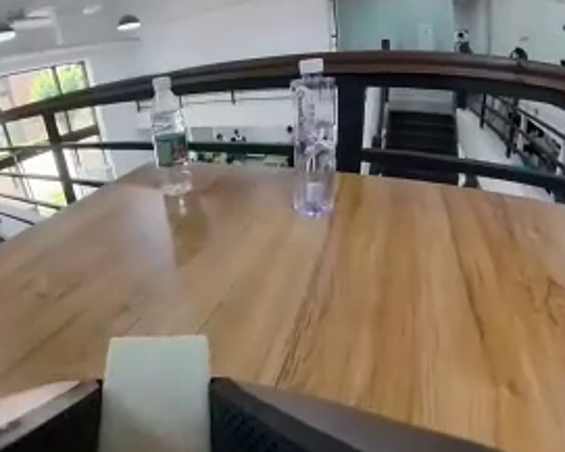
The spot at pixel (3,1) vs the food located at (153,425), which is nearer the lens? The food located at (153,425)
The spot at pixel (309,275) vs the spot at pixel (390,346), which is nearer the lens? The spot at pixel (390,346)
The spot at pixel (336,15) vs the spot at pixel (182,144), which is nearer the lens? The spot at pixel (182,144)
